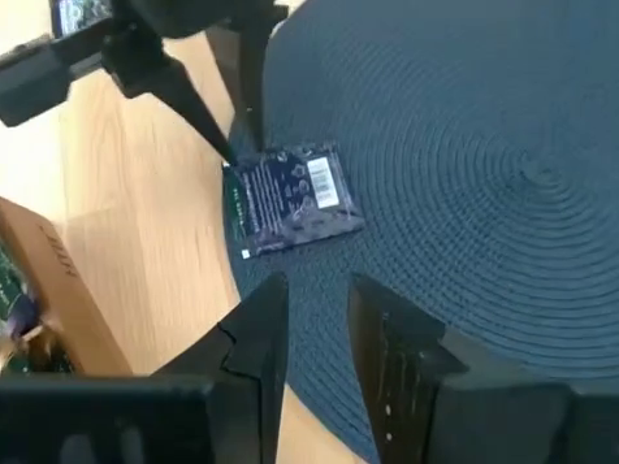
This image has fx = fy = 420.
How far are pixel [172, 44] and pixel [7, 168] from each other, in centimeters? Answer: 14.6
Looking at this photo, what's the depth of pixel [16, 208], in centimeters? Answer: 23.0
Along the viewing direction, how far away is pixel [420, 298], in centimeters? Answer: 24.0
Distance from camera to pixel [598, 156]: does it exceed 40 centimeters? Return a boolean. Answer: false
